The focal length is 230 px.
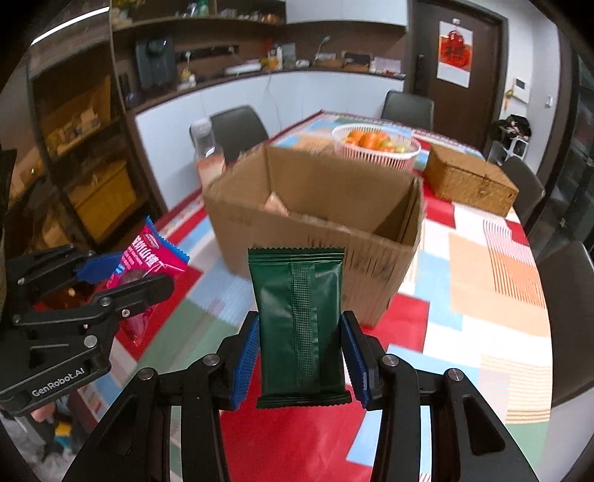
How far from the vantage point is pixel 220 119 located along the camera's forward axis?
79.7 cm

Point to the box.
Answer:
(315, 215)

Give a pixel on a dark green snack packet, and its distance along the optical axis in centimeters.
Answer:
[298,326], 10.9 centimeters

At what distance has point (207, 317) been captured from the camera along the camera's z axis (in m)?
0.296

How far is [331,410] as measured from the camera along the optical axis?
0.211 m

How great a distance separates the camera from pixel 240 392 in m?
0.069

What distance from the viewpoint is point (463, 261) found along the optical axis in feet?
1.125

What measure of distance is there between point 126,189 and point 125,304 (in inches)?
44.92

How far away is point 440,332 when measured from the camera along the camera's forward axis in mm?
262

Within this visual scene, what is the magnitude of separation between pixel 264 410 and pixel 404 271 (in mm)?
210

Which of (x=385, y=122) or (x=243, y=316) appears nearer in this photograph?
(x=243, y=316)

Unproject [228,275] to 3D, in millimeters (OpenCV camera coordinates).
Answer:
(-113, 31, 345)

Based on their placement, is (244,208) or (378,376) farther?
(244,208)

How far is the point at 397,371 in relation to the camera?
6.7 centimetres

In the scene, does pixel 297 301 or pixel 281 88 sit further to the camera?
pixel 281 88

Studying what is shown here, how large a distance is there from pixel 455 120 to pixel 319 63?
1426 mm

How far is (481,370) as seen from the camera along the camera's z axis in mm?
212

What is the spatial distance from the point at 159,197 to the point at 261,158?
914mm

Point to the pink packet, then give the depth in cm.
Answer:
(148,263), 11.8 cm

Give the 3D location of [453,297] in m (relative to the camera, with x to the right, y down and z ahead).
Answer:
(0.240, 0.066, 0.297)
